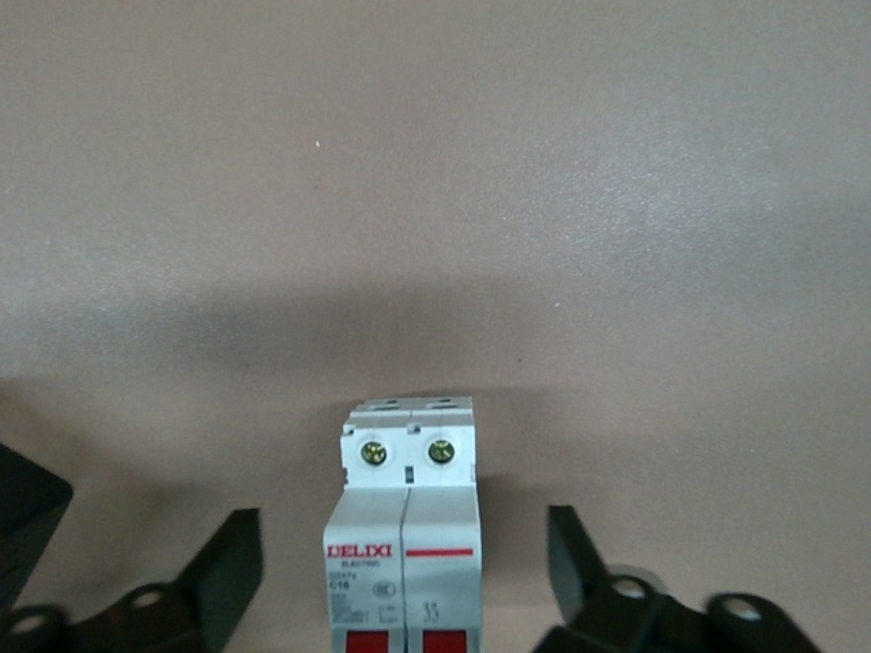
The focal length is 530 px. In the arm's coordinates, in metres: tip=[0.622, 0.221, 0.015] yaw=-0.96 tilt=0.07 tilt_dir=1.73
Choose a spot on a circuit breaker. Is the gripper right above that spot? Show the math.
Circuit breaker: at (406, 544)
Going straight down, the gripper lands at: (404, 520)
Gap right in the image: about 0.004 m
Gap up in the image: about 0.012 m (measured parallel to the ground, though from here the point appears below the landing spot)
Image right, in the arm's axes = (cos(yaw), sin(yaw)) = (cos(-0.96), sin(-0.96)) = (0.574, -0.819)
Image up, in the arm's axes = (-sin(yaw), cos(yaw)) = (0.819, 0.574)
Move = gap right * image right + gap up * image up = 0.004 * (0.574, -0.819) + 0.012 * (0.819, 0.574) = (0.012, 0.004) m
Goal = tip + move = (0.622, 0.221) + (0.012, 0.004) = (0.634, 0.225) m
Distance to move = sqrt(0.012^2 + 0.004^2) = 0.013 m
Lined up (within 0.02 m)? 0.013 < 0.02, so yes
